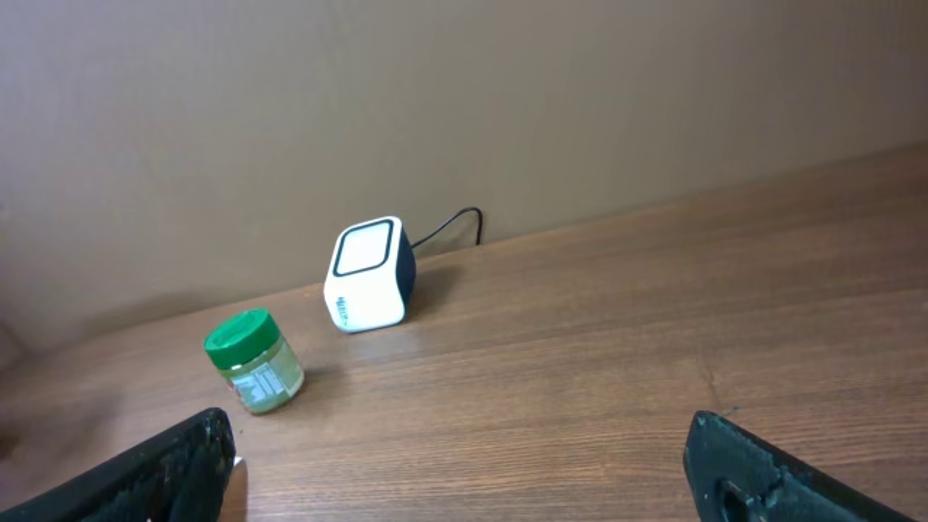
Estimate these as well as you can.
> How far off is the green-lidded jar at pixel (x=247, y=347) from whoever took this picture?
About 16.7 in
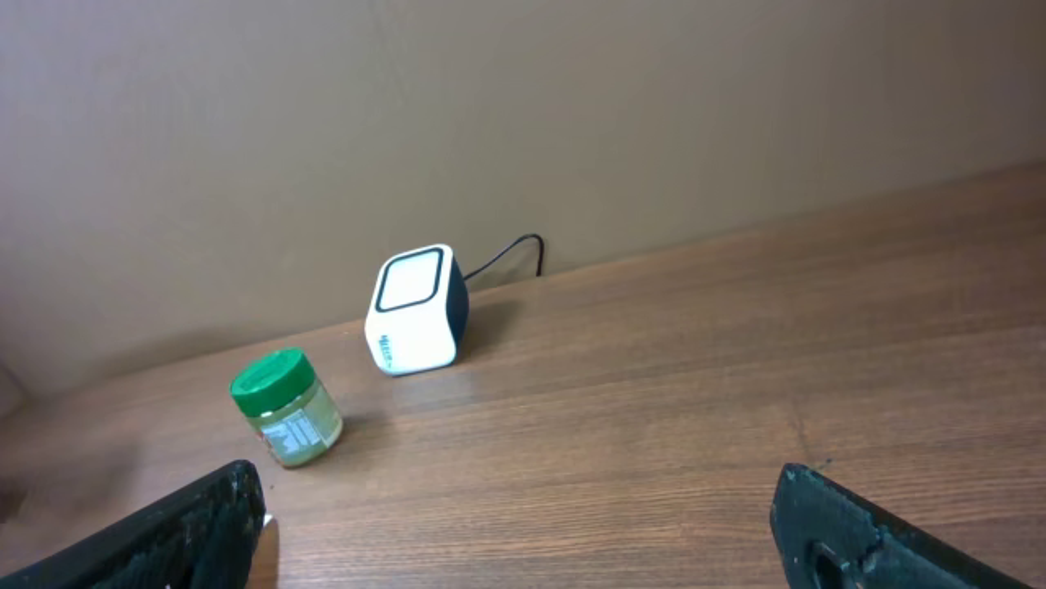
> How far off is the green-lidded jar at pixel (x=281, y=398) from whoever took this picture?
About 16.8 in
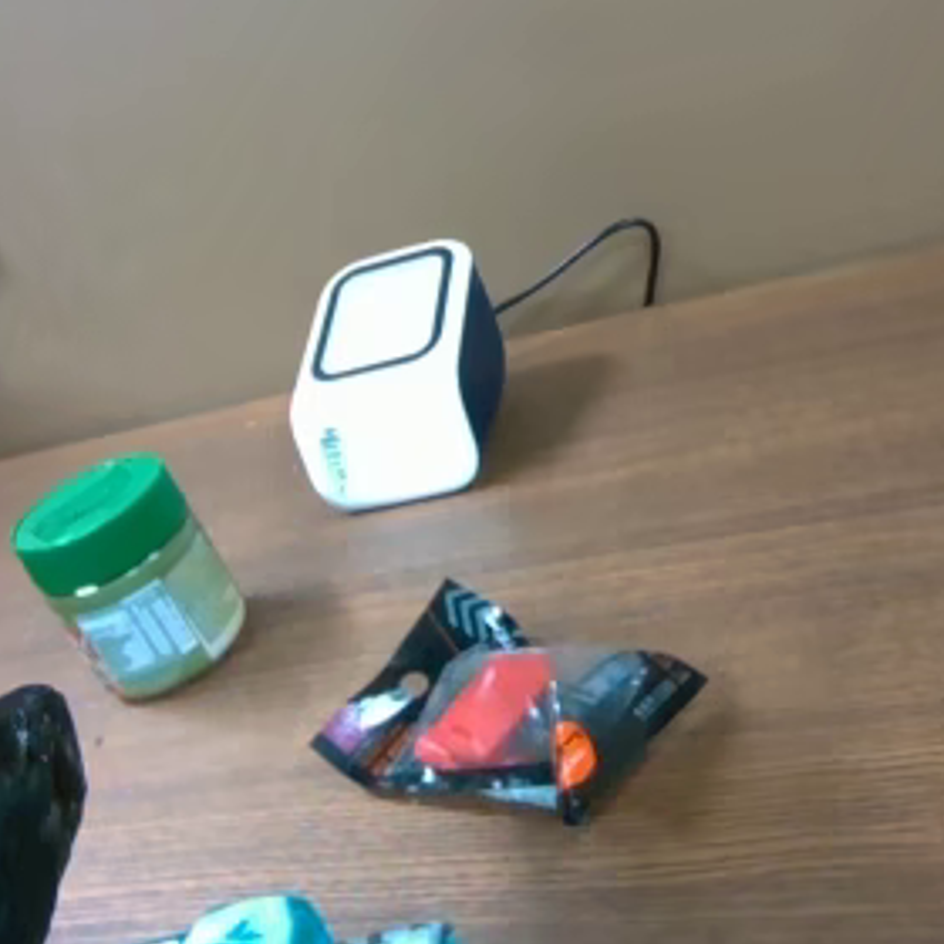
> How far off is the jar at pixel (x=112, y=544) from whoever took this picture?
About 16.8 in
